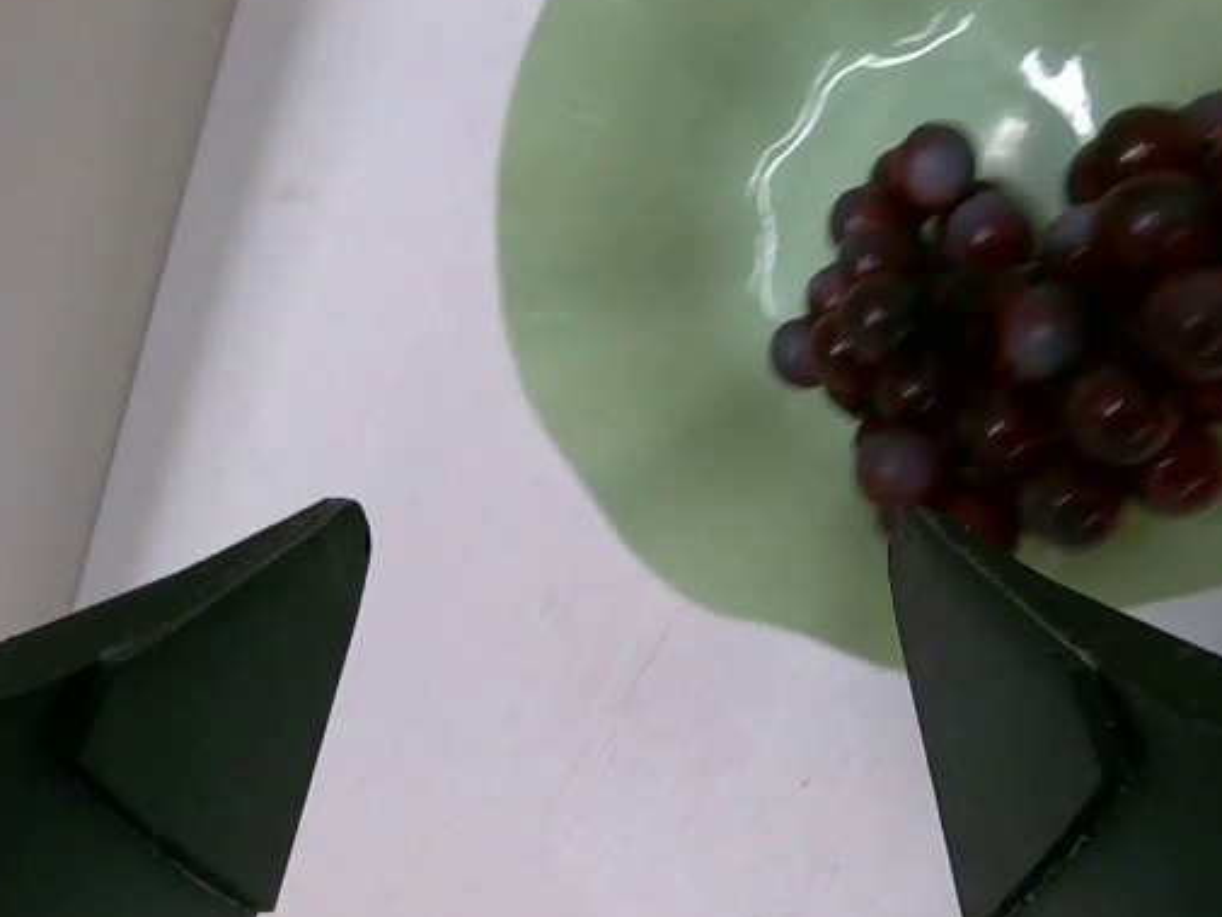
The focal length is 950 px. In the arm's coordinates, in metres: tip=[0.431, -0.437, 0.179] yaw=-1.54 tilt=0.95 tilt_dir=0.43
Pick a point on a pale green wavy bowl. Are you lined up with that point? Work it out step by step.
Pale green wavy bowl: pixel (627, 143)
Going straight down, the gripper lands at: (889, 455)
Error right in the picture ≈ -0.068 m
Error up in the picture ≈ 0.093 m
Picture right, in the arm's axes = (cos(yaw), sin(yaw)) = (cos(-1.54), sin(-1.54)) = (0.031, -1.000)
Picture up, in the arm's axes = (-sin(yaw), cos(yaw)) = (1.000, 0.031)
Move = error right × picture right + error up × picture up = -0.068 × (0.031, -1.000) + 0.093 × (1.000, 0.031) = (0.091, 0.071) m
New position = tip + move = (0.431, -0.437) + (0.091, 0.071) = (0.522, -0.366) m
Distance to move = √(0.091² + 0.071²) = 0.115 m
Lined up (within 0.02 m)? 0.115 ≥ 0.02, so no
